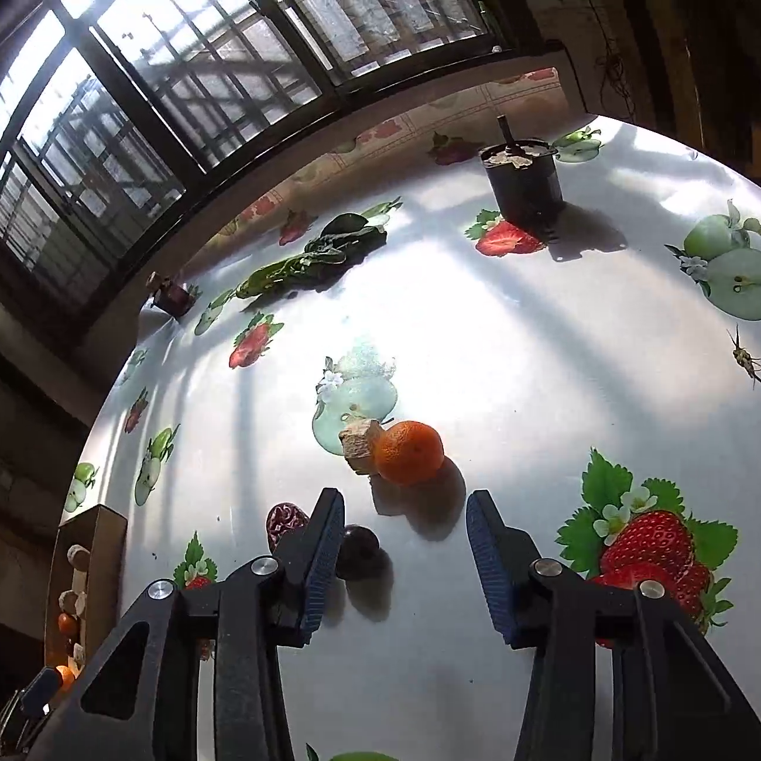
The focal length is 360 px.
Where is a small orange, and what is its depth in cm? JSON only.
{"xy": [409, 450], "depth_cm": 15.6}
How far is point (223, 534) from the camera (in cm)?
21.1
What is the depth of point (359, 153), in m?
0.437
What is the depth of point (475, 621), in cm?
12.5
